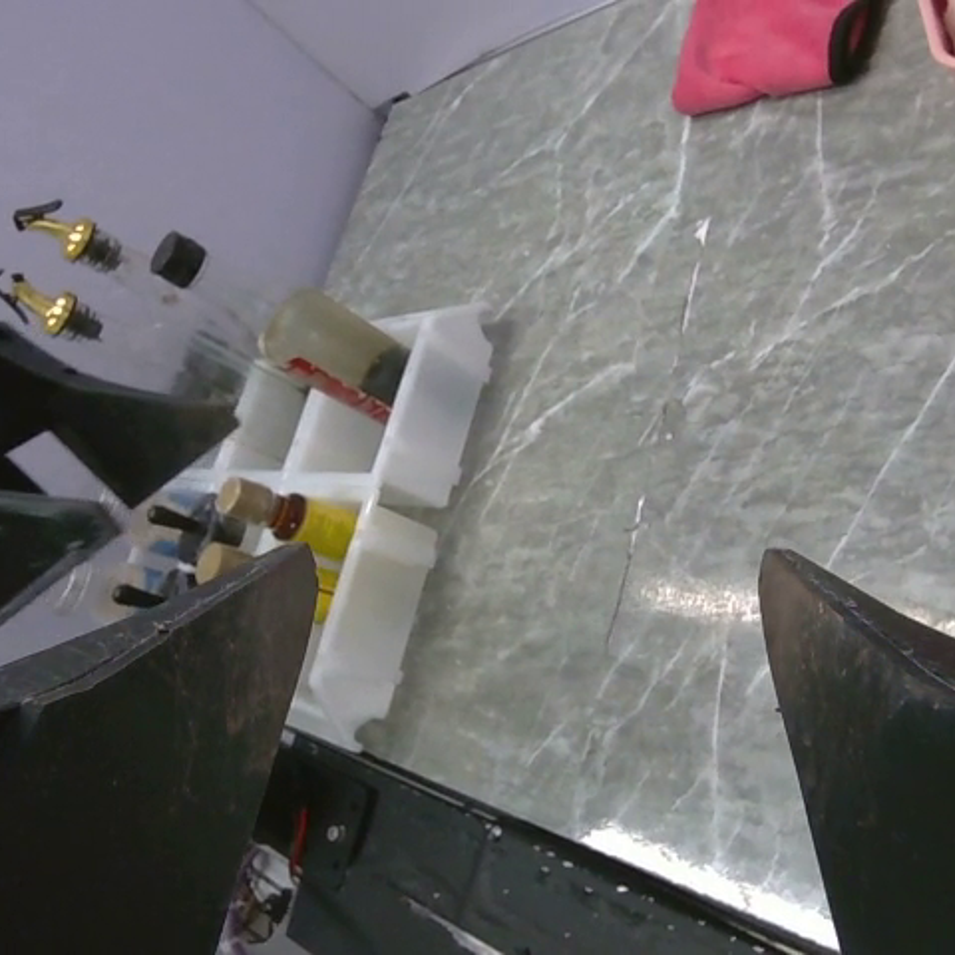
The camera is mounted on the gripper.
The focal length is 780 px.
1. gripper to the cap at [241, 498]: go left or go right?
left
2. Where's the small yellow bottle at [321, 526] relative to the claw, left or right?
left
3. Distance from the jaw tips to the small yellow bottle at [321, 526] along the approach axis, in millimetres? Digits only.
250
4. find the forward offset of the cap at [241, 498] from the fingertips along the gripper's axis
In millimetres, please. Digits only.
241
